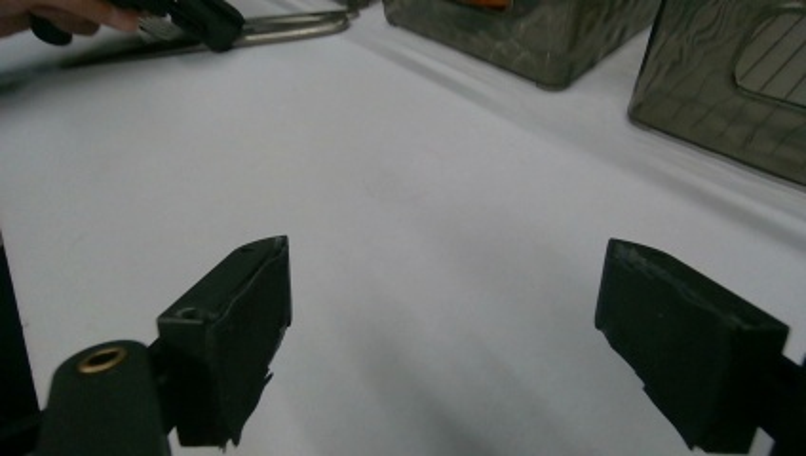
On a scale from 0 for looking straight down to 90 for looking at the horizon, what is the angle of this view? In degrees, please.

About 40 deg

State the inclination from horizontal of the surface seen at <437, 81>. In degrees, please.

About 0 deg

